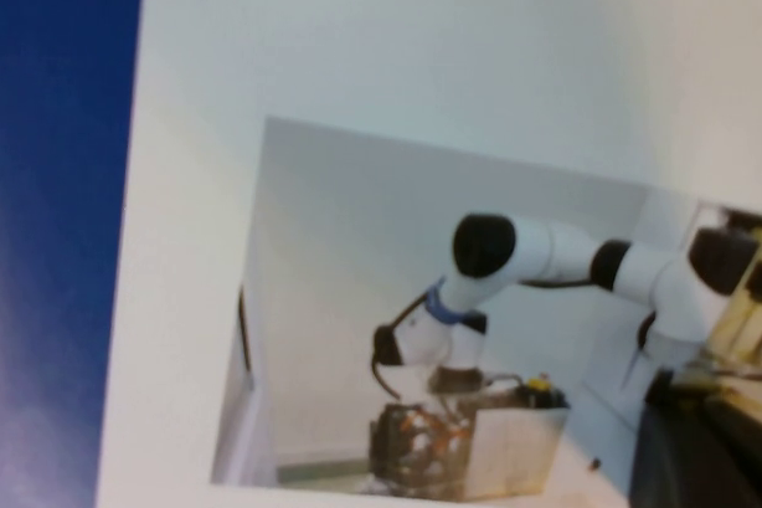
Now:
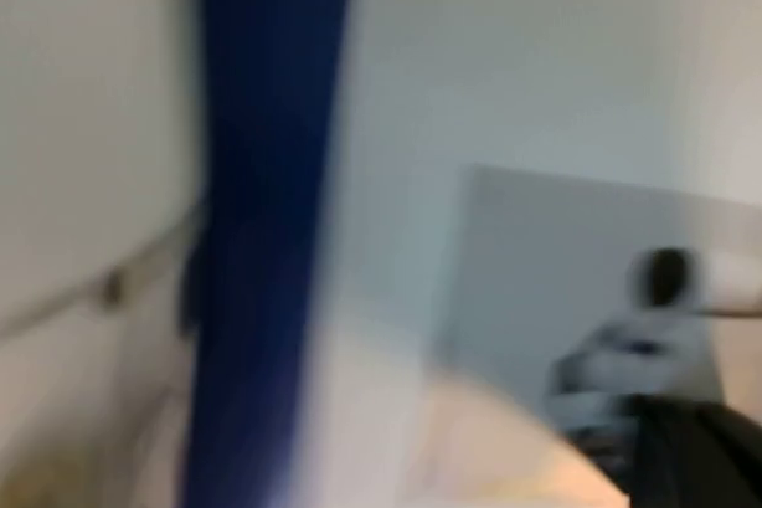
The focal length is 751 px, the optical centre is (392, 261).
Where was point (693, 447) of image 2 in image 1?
on the gripper
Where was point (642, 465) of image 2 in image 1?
on the gripper
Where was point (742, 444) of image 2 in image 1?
on the gripper
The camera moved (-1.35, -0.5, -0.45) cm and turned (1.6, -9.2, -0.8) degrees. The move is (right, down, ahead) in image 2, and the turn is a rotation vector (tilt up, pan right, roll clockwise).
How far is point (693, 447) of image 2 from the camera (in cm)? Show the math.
In image 1: it moves with the camera, so can't triangulate
Depth ≈ 10.0 cm
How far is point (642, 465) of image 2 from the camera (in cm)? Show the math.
In image 1: it moves with the camera, so can't triangulate
Depth ≈ 11.4 cm
